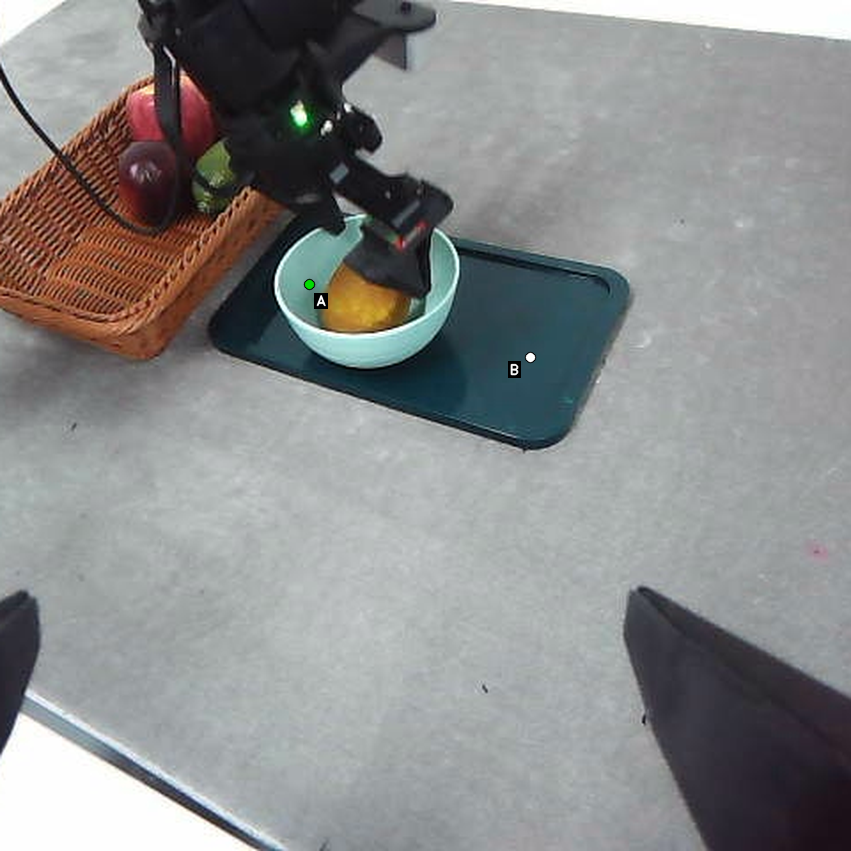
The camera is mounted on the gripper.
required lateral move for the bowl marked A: left
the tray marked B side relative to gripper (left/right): right
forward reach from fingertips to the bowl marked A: 44 cm
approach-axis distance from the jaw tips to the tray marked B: 40 cm
